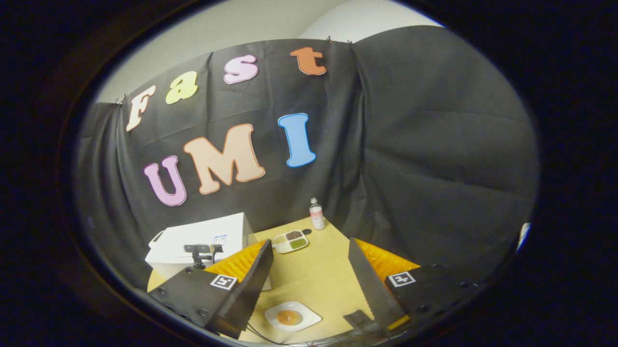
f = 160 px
How much distance separates the camera from the spot at pixel (406,166) in centimeters? Number only. -> 66.4
What's the distance from my viewpoint to the spot at pixel (424,217) in centimeters? Number only. -> 59.7
Who is nearer to the camera, the spot at pixel (351,119) or the spot at pixel (260,158)? -> spot at pixel (260,158)
Has the spot at pixel (388,94) got more than 110 centimetres of space between it and the camera? -> no
